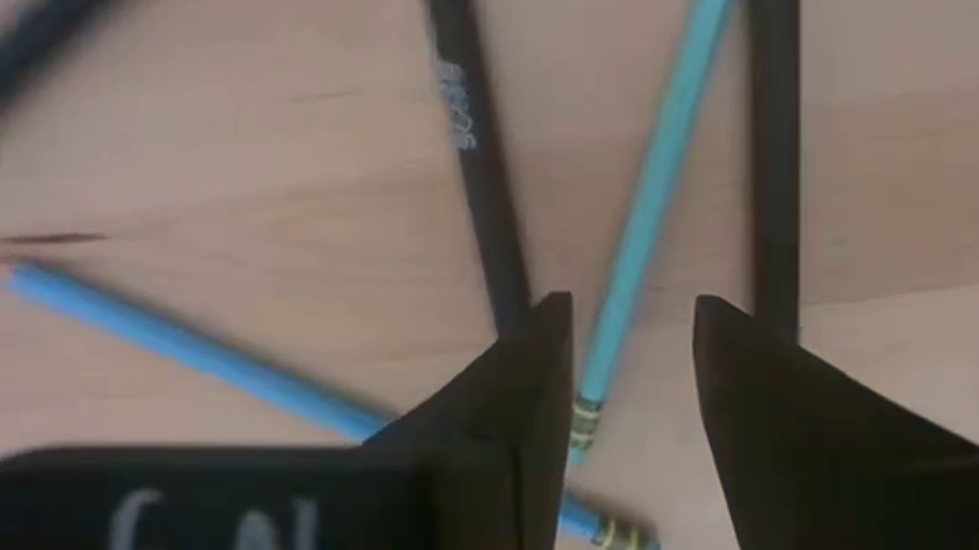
Is moving up or moving down in the wrist cam view what aims the gripper at the light blue pencil near 674,140?
Answer:
up
Report the depth value at the light blue stick near 36,282. Report lengths in meters. No need to be exact.
Answer:
0.15 m
Do I correct left or right to get aligned with the light blue pencil near 674,140?
Answer:
right
depth from camera for the light blue pencil near 674,140
Report lengths in meters. No need to be exact.
Answer:
0.14 m
To grab the light blue stick near 36,282, do I steer left or right?
Answer:
left
